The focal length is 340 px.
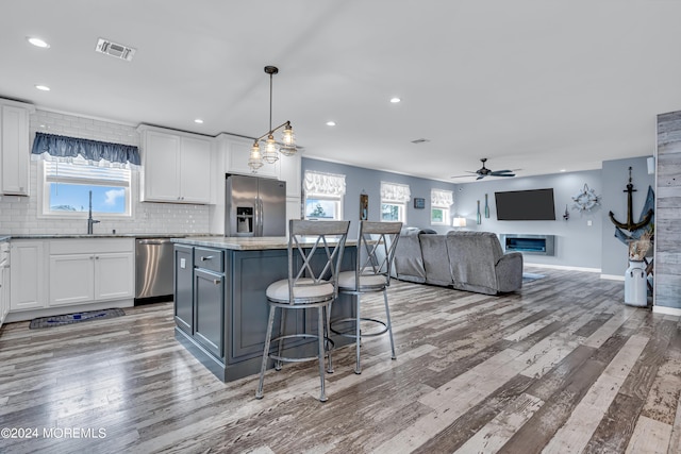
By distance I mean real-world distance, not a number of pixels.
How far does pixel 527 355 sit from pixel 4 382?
3671 mm

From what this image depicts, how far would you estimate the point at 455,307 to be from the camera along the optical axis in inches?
167

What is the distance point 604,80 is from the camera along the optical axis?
10.4ft

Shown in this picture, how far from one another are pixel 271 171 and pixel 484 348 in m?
4.05

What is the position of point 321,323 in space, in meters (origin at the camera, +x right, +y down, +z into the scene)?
(-0.11, 0.58, 2.01)

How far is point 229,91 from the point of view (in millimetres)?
3514

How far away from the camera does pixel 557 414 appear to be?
1.84 m

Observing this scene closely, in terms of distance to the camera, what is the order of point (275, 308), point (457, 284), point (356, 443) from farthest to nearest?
point (457, 284)
point (275, 308)
point (356, 443)

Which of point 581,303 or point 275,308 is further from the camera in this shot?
point 581,303

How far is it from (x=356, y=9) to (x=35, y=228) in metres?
4.46

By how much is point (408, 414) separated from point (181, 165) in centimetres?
444

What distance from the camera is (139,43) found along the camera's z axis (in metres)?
2.57

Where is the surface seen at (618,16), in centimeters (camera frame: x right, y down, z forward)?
(184, -139, 223)

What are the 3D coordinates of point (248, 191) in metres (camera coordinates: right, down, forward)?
(-1.42, -0.54, 5.21)

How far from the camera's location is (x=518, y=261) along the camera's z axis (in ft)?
17.1

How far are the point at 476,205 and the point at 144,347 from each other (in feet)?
30.6

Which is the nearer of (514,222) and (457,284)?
(457,284)

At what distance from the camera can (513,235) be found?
29.8 ft

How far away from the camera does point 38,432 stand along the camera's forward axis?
5.49 feet

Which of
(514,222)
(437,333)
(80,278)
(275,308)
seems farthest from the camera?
(514,222)

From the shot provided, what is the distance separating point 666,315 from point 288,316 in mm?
4532

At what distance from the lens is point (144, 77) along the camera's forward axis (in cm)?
314

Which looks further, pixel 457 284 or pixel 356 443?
pixel 457 284
